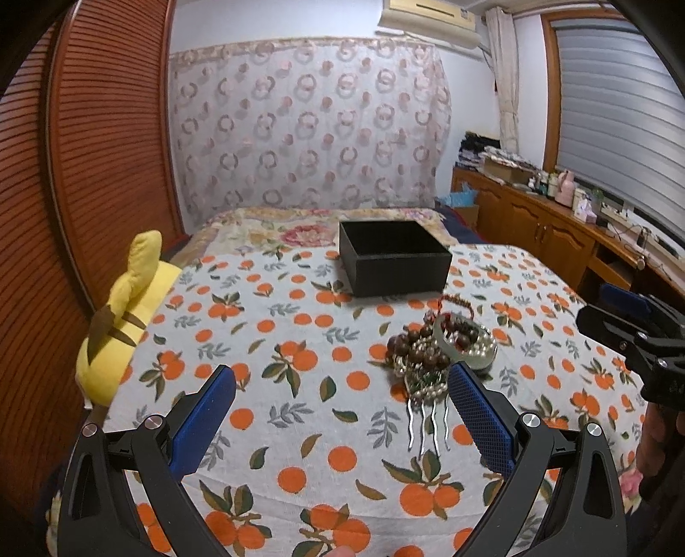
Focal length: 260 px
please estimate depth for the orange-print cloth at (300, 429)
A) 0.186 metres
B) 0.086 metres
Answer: A)
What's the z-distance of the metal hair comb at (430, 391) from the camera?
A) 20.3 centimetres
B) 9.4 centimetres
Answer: A)
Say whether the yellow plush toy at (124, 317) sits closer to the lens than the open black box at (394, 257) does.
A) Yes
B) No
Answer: B)
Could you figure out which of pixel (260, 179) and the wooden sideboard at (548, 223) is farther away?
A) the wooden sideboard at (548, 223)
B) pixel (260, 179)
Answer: B)
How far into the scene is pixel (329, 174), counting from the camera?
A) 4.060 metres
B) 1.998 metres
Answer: B)
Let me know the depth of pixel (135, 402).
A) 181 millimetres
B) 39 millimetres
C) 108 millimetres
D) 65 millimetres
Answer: A)
